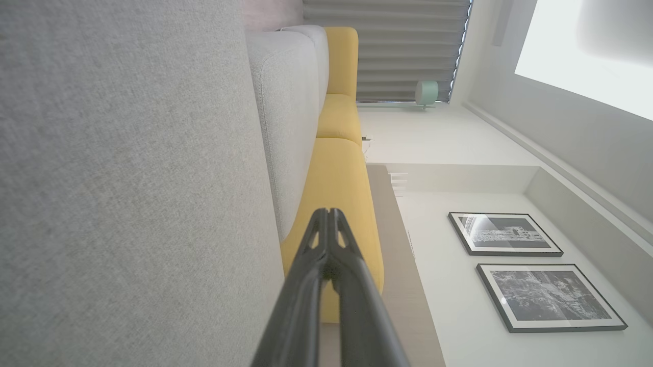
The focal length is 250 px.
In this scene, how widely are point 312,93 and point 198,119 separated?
103.2 centimetres

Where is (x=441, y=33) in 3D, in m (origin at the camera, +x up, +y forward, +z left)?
(2.100, 3.177, -1.501)

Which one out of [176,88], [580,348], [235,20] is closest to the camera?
[176,88]

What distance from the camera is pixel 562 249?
5.168 ft

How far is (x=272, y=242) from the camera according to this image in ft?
1.509

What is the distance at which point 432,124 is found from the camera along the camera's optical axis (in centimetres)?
285.2

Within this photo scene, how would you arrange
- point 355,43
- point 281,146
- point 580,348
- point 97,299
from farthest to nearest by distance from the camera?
1. point 355,43
2. point 580,348
3. point 281,146
4. point 97,299

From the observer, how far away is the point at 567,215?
1704 mm

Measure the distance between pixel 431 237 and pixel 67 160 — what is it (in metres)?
1.847

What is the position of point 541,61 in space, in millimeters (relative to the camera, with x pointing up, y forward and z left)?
(1276, 2275, -2049)

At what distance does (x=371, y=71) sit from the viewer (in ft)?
11.385

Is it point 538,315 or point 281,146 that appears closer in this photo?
point 281,146

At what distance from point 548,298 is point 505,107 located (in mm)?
2348

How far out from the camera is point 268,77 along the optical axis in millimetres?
554

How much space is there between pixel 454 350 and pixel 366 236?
72.8cm

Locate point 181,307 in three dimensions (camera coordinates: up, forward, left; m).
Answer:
(-0.090, 0.195, 0.115)

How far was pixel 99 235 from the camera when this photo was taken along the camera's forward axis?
12.8 centimetres

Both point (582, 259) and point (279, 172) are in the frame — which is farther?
point (582, 259)

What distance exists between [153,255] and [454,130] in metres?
3.057

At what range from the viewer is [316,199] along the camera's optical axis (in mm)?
1088

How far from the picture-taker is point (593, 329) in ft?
3.722

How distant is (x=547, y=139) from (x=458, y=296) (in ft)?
6.213

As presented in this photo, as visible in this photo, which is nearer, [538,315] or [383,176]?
[538,315]
